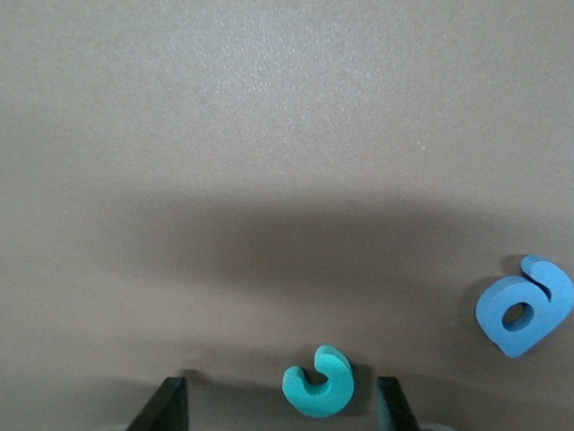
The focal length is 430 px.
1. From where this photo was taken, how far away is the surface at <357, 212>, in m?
about 0.15 metres
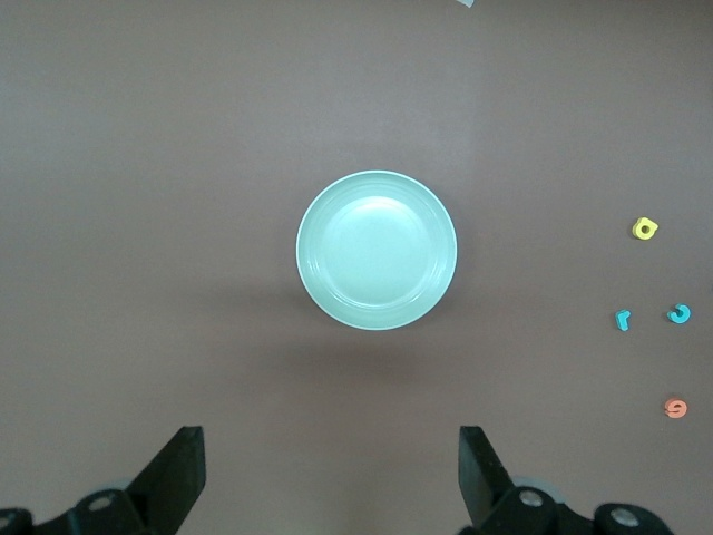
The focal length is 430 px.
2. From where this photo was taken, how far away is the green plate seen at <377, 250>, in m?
about 0.55 metres
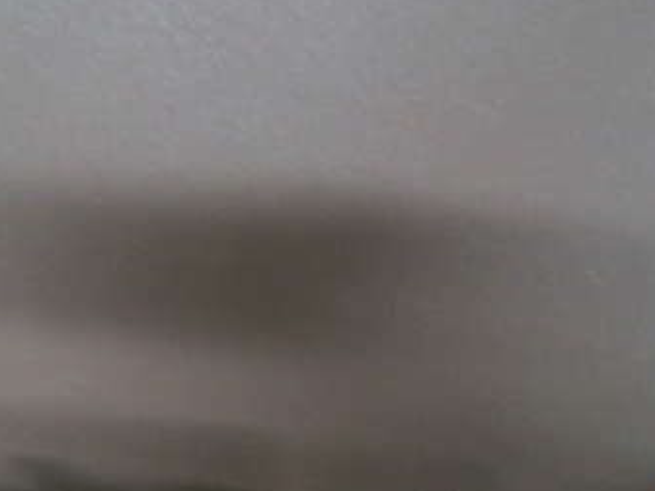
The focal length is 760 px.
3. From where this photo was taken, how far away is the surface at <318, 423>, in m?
about 0.18 metres
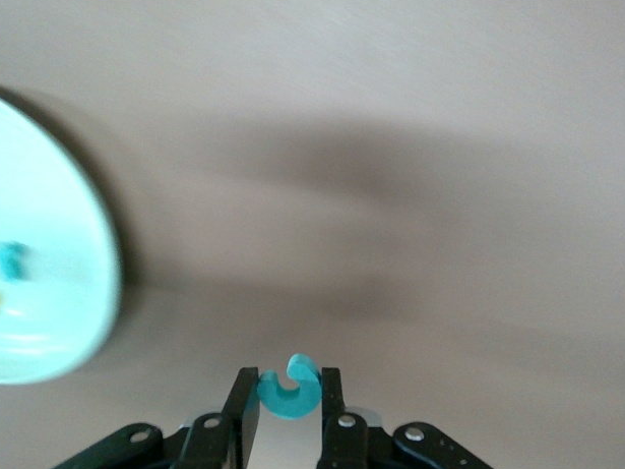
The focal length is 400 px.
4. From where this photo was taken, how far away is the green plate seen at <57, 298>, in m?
about 0.26 metres
